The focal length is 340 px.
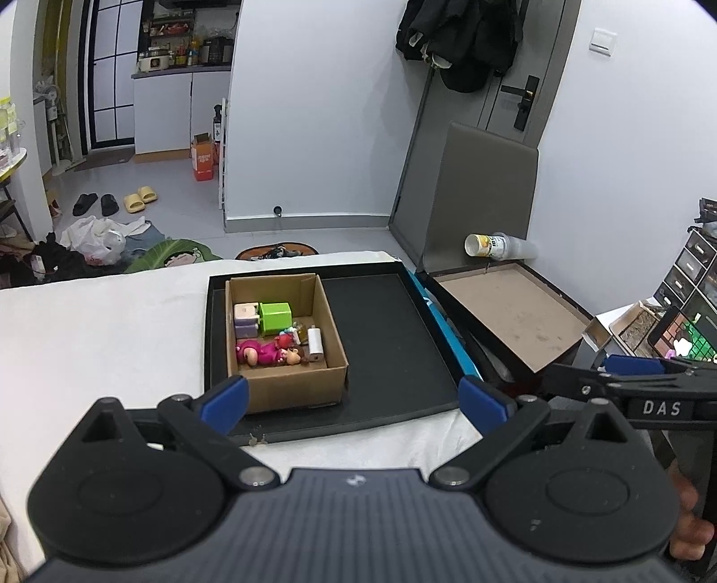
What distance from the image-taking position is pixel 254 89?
47.76 inches

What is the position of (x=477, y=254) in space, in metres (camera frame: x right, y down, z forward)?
(0.346, -0.119, 0.887)

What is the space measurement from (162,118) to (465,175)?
7.875 ft

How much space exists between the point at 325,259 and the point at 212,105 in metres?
2.171

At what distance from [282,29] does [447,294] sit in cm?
127.1

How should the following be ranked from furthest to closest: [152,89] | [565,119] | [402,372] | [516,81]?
[152,89] → [516,81] → [565,119] → [402,372]

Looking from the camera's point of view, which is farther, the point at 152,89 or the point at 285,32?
the point at 152,89

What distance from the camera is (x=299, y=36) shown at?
1.093 m

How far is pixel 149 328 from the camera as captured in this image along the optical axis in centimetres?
53.4

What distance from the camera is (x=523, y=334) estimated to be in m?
0.715

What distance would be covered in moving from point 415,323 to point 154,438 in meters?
0.607

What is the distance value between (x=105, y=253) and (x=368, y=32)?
149.9cm

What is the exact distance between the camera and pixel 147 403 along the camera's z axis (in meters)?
0.427

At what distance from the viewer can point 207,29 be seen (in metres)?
1.887

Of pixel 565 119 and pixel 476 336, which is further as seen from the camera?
pixel 565 119

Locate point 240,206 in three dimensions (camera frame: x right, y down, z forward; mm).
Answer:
(-580, -458, 1592)

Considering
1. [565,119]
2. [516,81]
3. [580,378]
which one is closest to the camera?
[580,378]

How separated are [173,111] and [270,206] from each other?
1.419m

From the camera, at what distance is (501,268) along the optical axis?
0.953m

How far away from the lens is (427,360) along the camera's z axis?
592 millimetres

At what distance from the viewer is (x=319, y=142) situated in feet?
4.884

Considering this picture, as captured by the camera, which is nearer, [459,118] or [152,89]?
[459,118]

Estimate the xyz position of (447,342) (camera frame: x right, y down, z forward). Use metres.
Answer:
(0.171, 0.085, 0.591)
